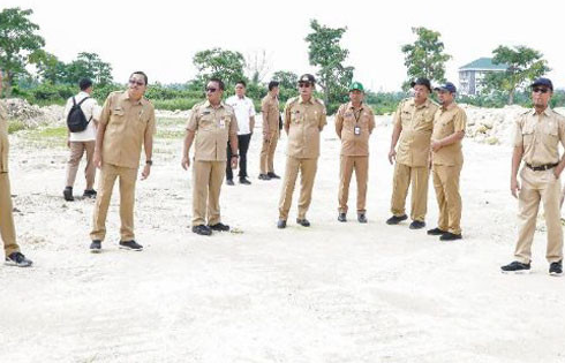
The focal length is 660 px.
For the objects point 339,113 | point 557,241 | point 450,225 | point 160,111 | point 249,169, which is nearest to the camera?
point 557,241

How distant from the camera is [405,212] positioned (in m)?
8.57

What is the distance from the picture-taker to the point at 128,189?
6791 millimetres

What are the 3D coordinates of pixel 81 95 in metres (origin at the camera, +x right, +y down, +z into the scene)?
(-2.79, -1.20, 9.32)

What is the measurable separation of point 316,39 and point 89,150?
3506 cm

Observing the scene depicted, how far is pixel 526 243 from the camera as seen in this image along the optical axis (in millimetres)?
5988

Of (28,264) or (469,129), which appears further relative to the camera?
(469,129)

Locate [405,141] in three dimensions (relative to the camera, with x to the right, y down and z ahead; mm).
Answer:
(1523, -500, 8153)

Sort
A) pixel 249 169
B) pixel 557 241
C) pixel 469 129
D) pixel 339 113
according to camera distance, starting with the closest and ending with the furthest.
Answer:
pixel 557 241 → pixel 339 113 → pixel 249 169 → pixel 469 129

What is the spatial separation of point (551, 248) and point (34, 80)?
56.3 meters

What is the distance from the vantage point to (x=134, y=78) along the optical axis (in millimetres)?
6650

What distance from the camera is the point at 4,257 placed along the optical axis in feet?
21.1

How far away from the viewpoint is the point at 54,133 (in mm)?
23947

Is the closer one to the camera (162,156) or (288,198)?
(288,198)

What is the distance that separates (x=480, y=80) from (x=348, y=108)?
42078 mm

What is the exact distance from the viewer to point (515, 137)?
238 inches

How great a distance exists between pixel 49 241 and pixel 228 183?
4.75 m

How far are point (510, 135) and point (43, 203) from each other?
1592 cm

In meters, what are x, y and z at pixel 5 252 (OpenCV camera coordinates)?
(-2.56, 0.66, 6.26)

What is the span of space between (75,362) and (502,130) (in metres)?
20.8

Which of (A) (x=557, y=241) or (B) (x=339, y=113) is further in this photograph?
(B) (x=339, y=113)

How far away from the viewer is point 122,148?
6.68 metres

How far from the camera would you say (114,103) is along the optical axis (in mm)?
6713
